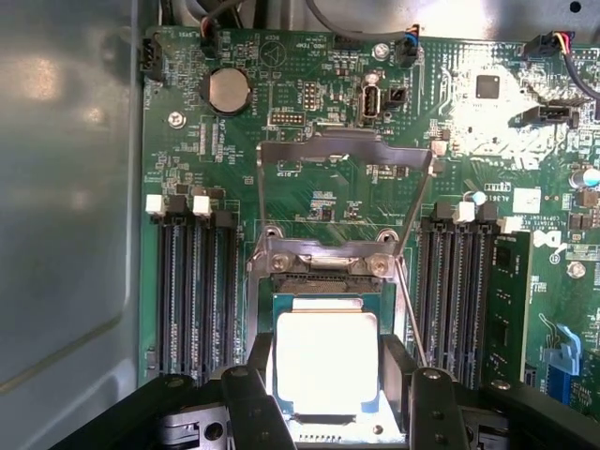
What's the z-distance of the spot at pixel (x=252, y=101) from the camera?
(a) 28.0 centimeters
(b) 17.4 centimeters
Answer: b
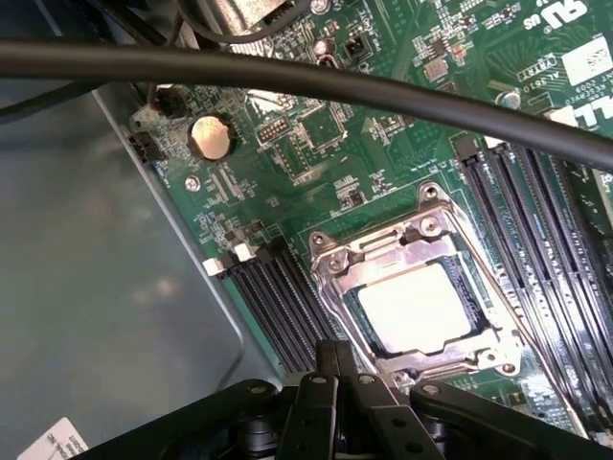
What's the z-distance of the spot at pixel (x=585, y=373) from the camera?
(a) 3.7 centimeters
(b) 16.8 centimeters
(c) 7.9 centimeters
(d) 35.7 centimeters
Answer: b
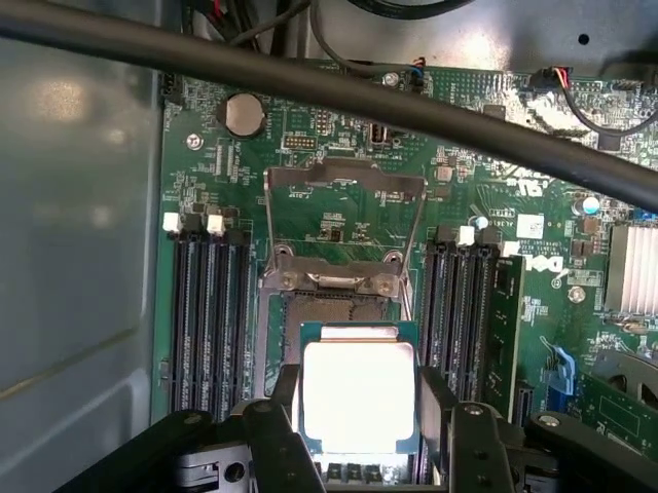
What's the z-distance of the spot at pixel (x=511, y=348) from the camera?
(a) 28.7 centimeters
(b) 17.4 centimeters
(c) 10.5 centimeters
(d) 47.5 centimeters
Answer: b
